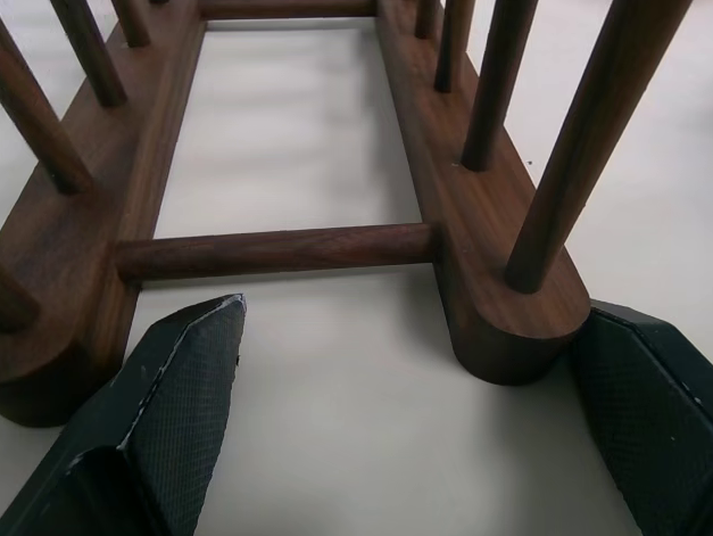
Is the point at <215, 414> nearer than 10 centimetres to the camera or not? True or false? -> True.
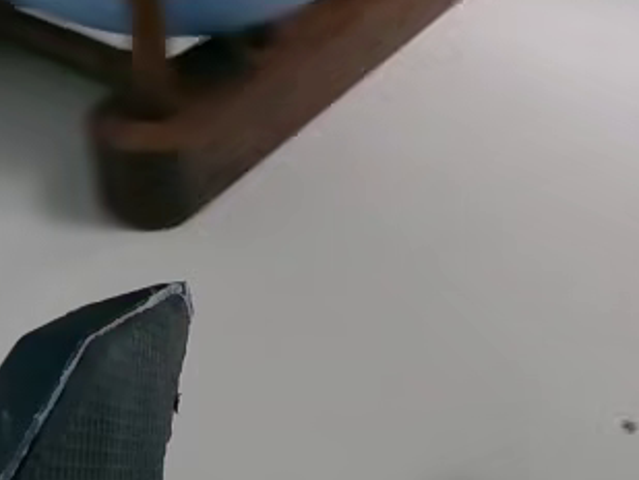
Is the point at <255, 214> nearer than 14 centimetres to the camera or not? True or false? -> False.
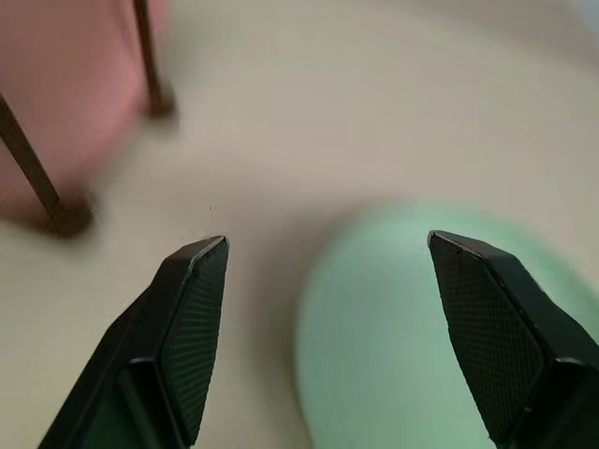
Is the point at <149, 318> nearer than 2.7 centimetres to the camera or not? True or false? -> False.
